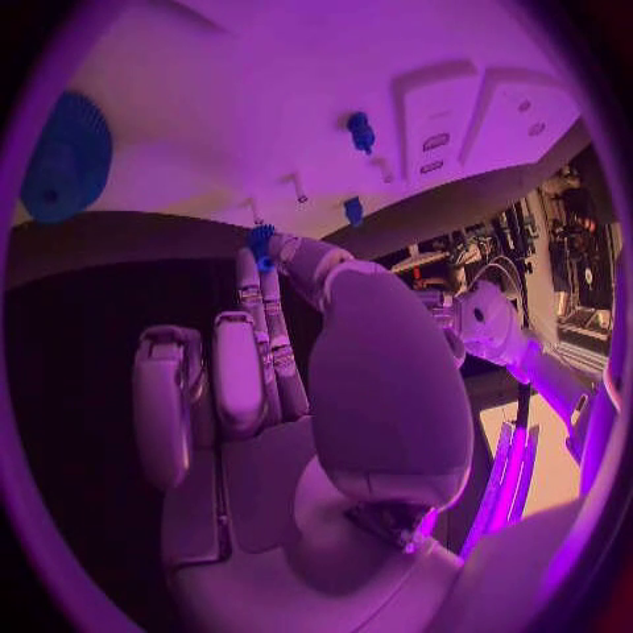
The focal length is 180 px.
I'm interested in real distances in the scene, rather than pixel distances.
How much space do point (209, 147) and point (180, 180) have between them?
0.095ft

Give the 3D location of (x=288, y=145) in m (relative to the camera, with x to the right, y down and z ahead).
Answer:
(-0.014, -0.088, 0.094)

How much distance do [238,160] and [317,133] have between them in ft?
0.17

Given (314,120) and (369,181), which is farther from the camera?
(369,181)

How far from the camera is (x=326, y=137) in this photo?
0.10 meters

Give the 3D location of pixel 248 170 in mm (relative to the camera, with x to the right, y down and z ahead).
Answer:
(-43, -80, 103)

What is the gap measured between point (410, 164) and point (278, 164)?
0.12m

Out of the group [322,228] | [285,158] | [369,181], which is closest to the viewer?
[285,158]

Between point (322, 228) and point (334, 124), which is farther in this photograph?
point (322, 228)

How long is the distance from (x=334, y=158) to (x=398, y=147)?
0.06m

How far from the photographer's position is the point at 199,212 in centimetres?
12.2

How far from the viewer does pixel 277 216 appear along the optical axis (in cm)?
17.8

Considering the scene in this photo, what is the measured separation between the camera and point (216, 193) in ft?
0.36

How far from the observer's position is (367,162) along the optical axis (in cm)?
12.7

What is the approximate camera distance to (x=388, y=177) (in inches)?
4.98

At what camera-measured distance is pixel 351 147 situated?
0.350 feet

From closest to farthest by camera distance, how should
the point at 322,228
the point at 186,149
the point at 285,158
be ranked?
the point at 186,149, the point at 285,158, the point at 322,228

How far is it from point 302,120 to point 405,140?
0.08m

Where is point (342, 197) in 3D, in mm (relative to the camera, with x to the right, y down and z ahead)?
(34, -103, 175)

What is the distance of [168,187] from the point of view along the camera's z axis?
8.3 centimetres

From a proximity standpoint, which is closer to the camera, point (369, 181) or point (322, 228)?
point (369, 181)

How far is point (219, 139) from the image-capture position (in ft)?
0.23

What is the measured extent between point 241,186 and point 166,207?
2.33 inches
